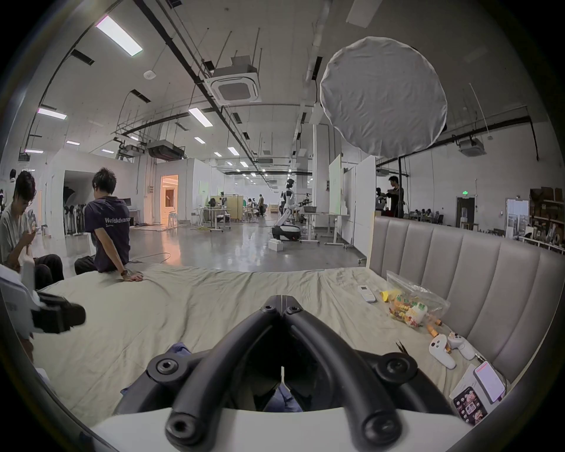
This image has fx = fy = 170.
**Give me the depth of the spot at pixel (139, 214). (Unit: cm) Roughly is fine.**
It's 545 centimeters away.

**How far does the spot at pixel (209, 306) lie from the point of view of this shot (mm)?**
Roughly 580 millimeters from the viewpoint.

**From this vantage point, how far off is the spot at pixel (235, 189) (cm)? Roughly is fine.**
721 centimeters from the camera.

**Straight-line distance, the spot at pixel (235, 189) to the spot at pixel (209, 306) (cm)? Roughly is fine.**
Roughly 716 centimeters in a straight line.

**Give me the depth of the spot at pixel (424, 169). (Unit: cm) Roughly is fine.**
It's roughly 563 centimeters from the lens.

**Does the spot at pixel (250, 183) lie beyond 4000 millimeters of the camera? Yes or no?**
yes

